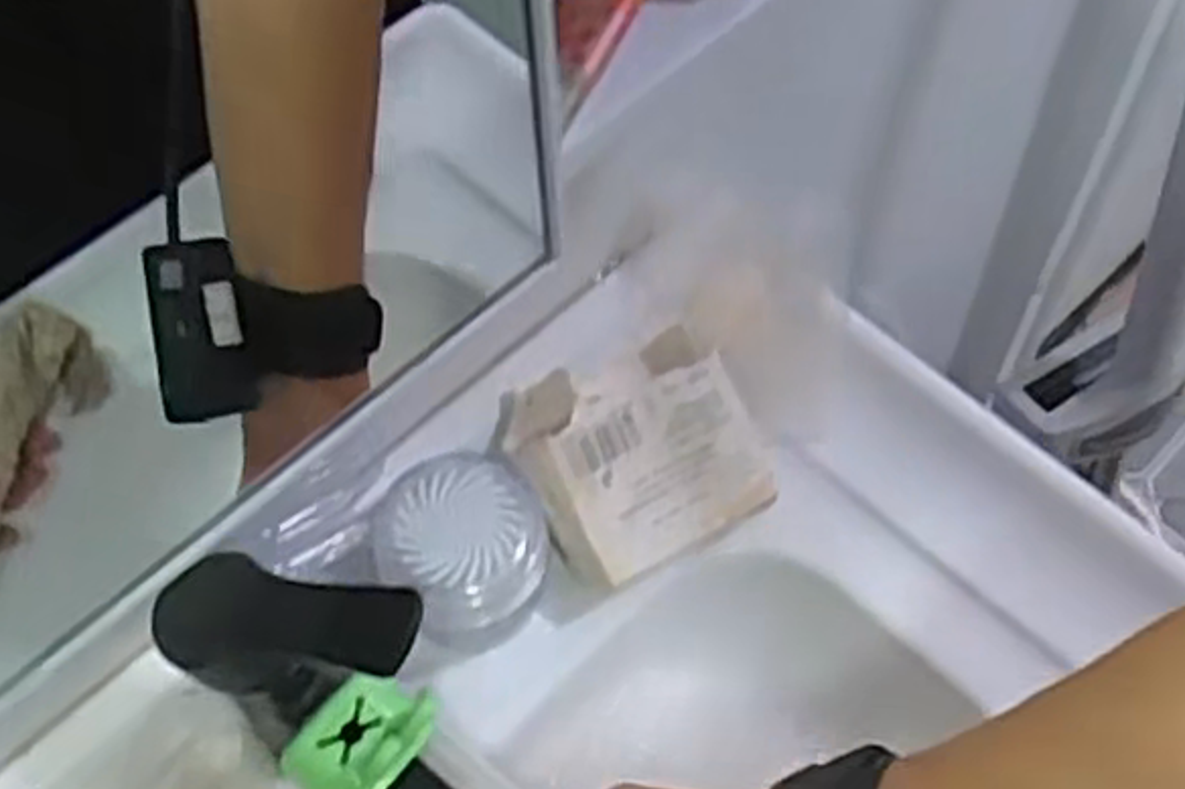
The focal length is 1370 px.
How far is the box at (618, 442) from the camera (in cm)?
59.1
